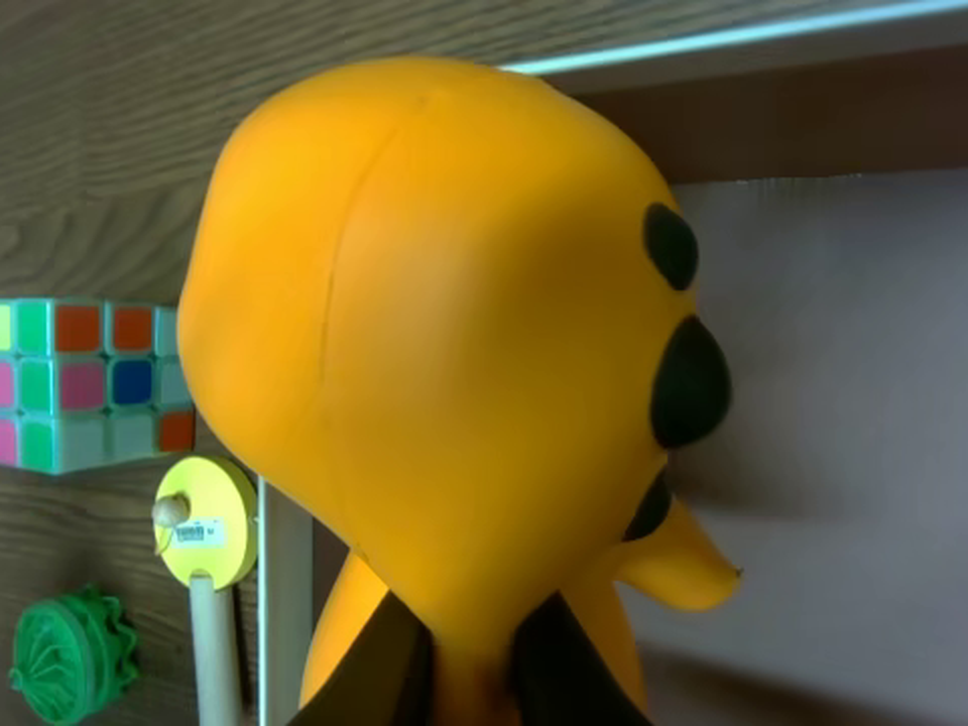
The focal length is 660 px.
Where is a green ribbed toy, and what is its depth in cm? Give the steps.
Pixel: (73, 672)
Opposite edges: (12, 687), (128, 625)
Span in the image = sqrt((128 - 12)^2 + (687 - 625)^2) = 132 px
Real span ≈ 5.5 cm
Depth = focal length * real span / span in the image = 660 * 5.5 / 132 = 27.5 cm
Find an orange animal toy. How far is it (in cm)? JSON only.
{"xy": [454, 361], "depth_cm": 6.6}
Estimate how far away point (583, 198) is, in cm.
7.2
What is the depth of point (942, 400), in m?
0.148
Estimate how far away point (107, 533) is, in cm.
28.3
